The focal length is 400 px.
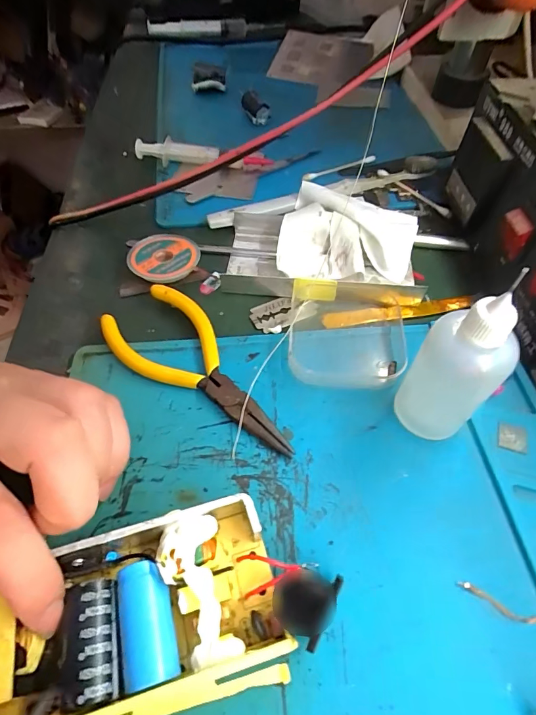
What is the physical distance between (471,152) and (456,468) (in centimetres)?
19.4

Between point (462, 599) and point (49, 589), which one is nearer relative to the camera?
point (49, 589)

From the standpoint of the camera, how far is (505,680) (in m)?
0.148

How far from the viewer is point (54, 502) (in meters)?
0.135

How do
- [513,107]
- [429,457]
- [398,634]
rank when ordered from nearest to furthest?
[398,634], [429,457], [513,107]

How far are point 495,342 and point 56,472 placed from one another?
16.2 centimetres

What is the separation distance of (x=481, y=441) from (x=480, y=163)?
0.166 meters

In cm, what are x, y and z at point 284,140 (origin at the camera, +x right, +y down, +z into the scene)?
(1.4, -18.6, 34.8)

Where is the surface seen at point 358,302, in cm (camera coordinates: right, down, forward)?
(5.6, -3.4, 25.0)

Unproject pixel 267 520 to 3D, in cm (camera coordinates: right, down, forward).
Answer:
(0.0, 7.3, 18.0)

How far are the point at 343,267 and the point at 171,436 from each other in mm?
147

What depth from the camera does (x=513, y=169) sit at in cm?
21.8

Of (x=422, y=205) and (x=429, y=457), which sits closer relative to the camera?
(x=429, y=457)

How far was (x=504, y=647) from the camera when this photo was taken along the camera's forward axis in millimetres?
153

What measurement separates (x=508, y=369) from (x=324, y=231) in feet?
0.497

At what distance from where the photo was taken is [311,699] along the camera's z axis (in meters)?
0.145

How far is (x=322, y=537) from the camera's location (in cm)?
17.6

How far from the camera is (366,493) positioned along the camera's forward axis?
0.616 feet

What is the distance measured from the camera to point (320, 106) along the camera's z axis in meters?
0.223

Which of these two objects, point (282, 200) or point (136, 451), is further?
point (282, 200)

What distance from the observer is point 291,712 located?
14.3 centimetres

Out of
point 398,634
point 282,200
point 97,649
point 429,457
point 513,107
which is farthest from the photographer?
point 282,200
